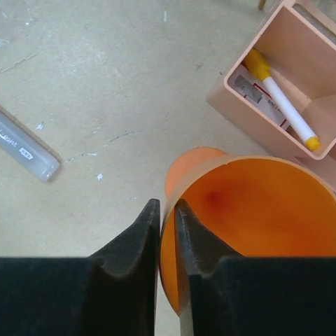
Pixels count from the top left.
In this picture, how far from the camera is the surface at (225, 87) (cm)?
19.5 centimetres
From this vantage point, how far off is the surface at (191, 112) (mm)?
282 millimetres
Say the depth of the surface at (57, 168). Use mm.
285 millimetres
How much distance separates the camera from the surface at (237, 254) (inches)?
3.1 inches
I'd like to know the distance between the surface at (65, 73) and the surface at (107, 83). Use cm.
3.9 centimetres
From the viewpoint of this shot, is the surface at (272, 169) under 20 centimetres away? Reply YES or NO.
YES
